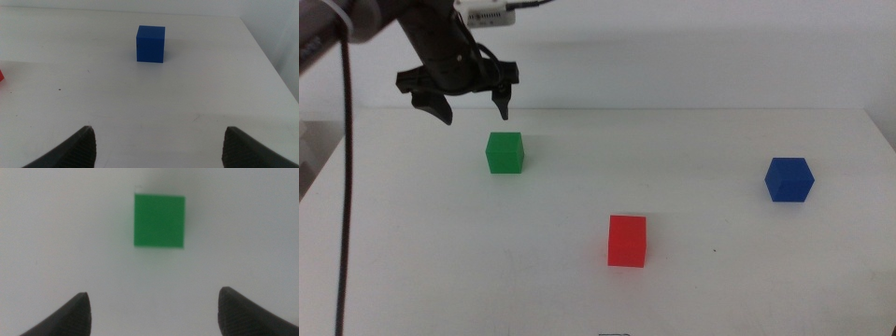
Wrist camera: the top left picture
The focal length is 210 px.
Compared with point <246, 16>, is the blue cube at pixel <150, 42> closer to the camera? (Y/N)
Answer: Y.
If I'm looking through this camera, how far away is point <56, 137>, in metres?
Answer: Looks like 0.273 metres.
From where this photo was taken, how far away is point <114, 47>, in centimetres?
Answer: It's about 46.1 centimetres away.
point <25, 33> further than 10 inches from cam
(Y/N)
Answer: Y.
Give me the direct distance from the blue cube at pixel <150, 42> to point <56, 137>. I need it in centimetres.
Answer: roughly 21.8 centimetres
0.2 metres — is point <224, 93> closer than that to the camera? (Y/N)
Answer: N.
